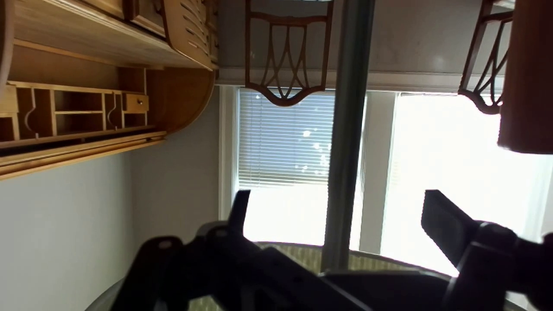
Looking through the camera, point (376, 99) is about 1.53 m away.
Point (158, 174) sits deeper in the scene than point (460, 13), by 0.41 m.
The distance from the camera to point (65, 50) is 1.11 m.
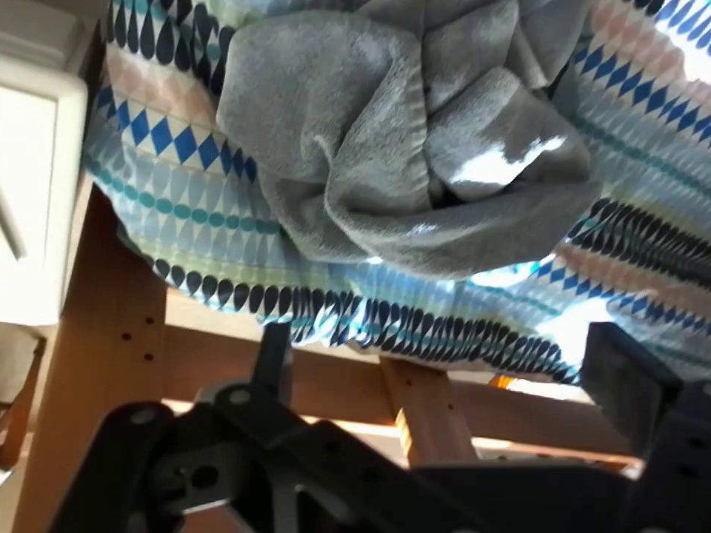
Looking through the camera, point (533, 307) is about 0.85 m away.
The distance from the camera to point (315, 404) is 0.83 m.
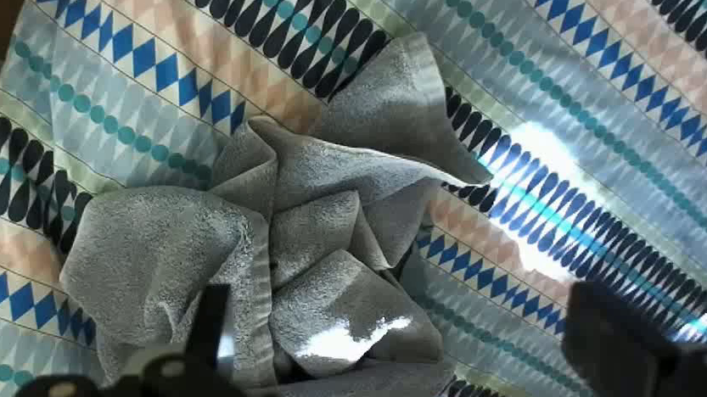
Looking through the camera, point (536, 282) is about 0.80 m away.
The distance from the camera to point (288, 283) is 0.58 m.
